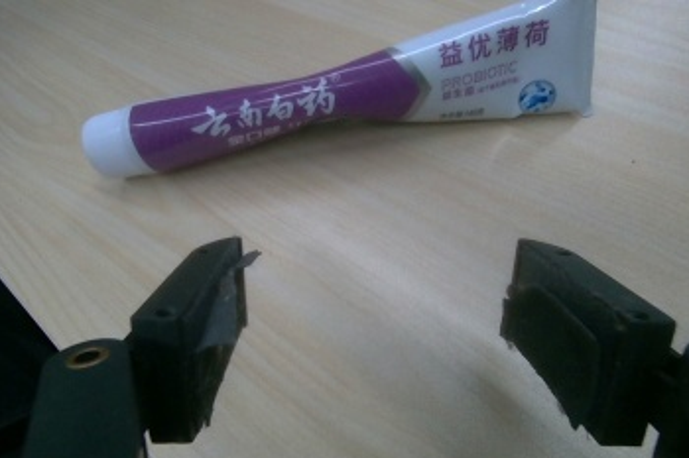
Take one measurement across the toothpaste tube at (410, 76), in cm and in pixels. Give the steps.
Real size: about 19.1 cm
Edge pixels: (88, 121), (593, 52)
Apparent size = sqrt((593 - 88)^2 + (121 - 52)^2) = 510 px
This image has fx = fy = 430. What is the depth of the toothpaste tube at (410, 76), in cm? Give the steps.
Depth = focal length * real size / apparent size = 430 * 19.1 / 510 = 16.1 cm
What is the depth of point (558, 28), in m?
0.143
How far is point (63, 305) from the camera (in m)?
0.164
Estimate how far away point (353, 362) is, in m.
0.134
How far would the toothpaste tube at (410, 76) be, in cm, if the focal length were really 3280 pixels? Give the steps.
Depth = focal length * real size / apparent size = 3280 * 19.1 / 510 = 122.8 cm
